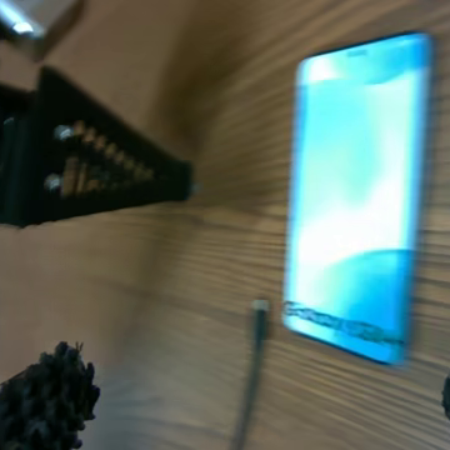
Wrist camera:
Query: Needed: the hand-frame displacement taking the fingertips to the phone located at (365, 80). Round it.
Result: 0.04 meters to the right; 0.05 meters up; 0.14 meters forward
